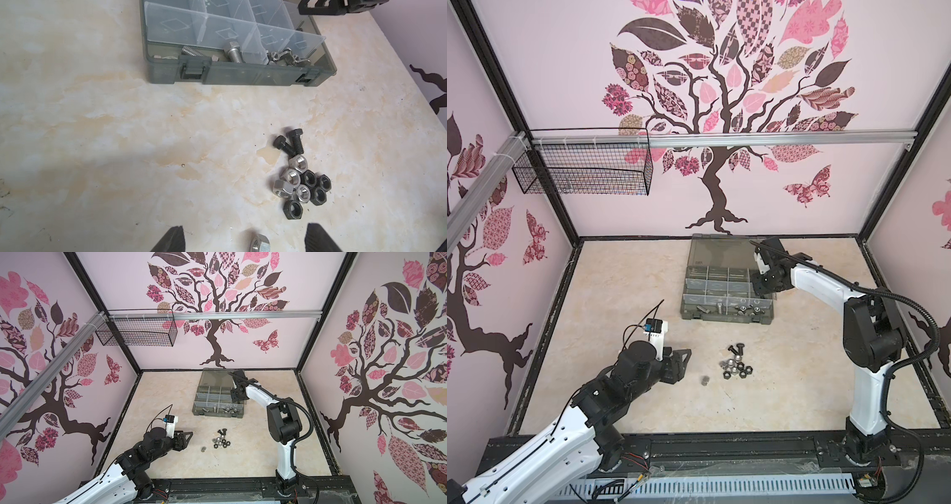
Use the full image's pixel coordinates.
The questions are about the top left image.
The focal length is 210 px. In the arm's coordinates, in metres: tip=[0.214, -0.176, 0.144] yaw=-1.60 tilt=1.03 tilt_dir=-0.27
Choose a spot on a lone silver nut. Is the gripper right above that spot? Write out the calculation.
Lone silver nut: at (258, 248)
Going straight down, the gripper lands at: (189, 244)
Offset right in the image ≈ 0.067 m
Offset up in the image ≈ -0.005 m
Image right, in the arm's axes = (cos(yaw), sin(yaw)) = (cos(-1.60), sin(-1.60)) = (-0.029, -1.000)
Image up, in the arm's axes = (-sin(yaw), cos(yaw)) = (1.000, -0.029)
Move = offset right × image right + offset up × image up = 0.067 × (-0.029, -1.000) + (-0.005) × (1.000, -0.029) = (-0.007, -0.067) m
Target = tip + move = (0.214, -0.176) + (-0.007, -0.067) = (0.207, -0.243) m
Distance to move = √((-0.007)² + (-0.067)²) = 0.067 m
Lined up (within 0.02 m)? 0.067 ≥ 0.02, so no
